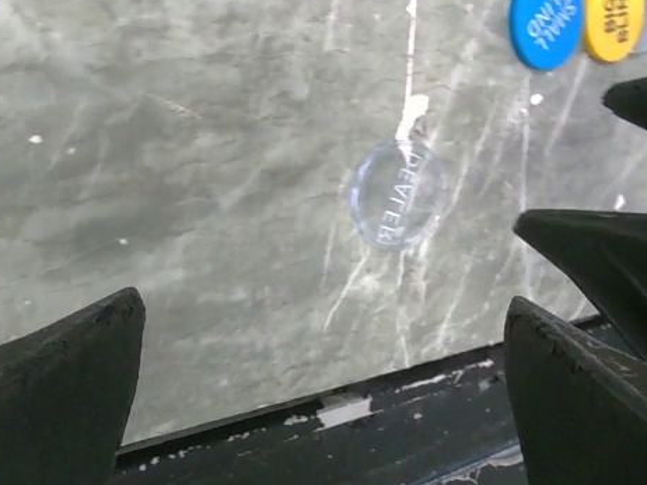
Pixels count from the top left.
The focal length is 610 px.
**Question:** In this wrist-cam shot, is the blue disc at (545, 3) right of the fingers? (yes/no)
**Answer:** yes

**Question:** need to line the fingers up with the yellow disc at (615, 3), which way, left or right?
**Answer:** right

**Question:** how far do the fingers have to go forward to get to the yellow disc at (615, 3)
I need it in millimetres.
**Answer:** 219

